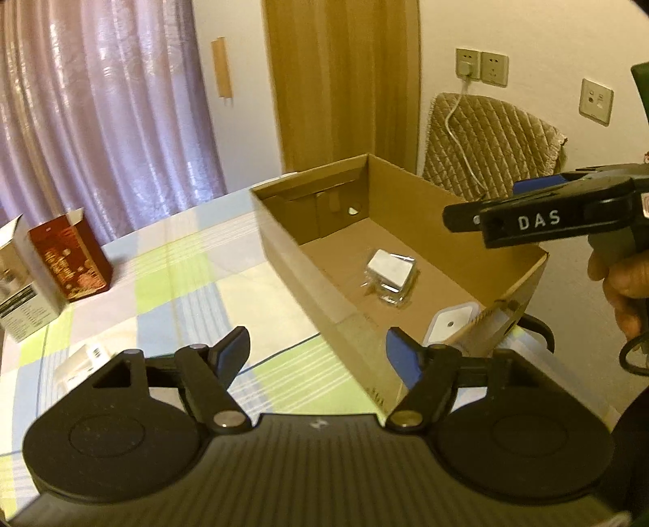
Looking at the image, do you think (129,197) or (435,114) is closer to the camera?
(435,114)

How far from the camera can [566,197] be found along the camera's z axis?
9.5cm

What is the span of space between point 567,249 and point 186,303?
877 millimetres

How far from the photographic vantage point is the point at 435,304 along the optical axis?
38.7 centimetres

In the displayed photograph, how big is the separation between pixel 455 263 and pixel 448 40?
2.300 feet

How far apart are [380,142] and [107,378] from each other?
0.918m

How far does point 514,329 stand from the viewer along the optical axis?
0.332 meters

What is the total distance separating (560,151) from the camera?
49.1 cm

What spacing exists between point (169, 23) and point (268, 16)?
854 mm

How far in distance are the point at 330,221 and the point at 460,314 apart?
0.276 meters

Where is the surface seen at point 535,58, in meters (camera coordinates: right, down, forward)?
(0.519, -0.478, 0.460)

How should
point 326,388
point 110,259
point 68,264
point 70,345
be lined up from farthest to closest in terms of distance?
1. point 110,259
2. point 68,264
3. point 70,345
4. point 326,388

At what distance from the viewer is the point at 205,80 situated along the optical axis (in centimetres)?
109.9

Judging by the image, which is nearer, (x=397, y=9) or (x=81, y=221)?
(x=81, y=221)

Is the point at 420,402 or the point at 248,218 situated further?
the point at 248,218

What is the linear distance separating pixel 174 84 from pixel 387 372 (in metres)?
1.429

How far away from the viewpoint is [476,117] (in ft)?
2.167

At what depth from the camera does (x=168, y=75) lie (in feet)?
3.468

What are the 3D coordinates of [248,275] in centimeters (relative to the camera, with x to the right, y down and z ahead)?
(-11.1, 2.7, 46.5)

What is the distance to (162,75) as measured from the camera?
1041mm

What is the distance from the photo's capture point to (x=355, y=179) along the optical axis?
0.488 m

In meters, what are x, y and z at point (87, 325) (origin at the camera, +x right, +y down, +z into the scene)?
(-0.389, 0.113, 0.391)

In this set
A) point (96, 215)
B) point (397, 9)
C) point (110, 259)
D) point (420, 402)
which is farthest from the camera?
point (96, 215)
